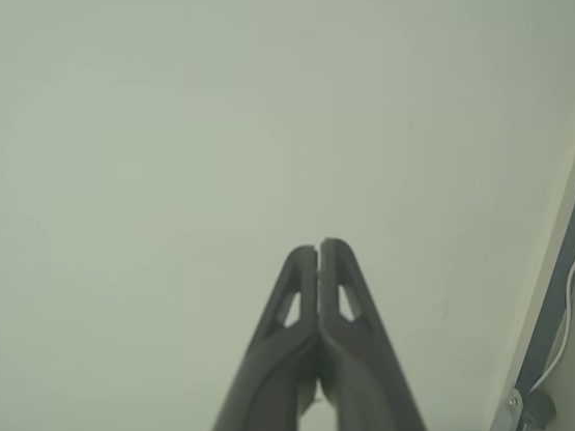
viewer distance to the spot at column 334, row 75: 0.640m
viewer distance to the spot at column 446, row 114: 0.676m
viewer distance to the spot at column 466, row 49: 0.634m
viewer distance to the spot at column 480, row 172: 0.726m
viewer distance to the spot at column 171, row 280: 0.781m
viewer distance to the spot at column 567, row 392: 0.856m
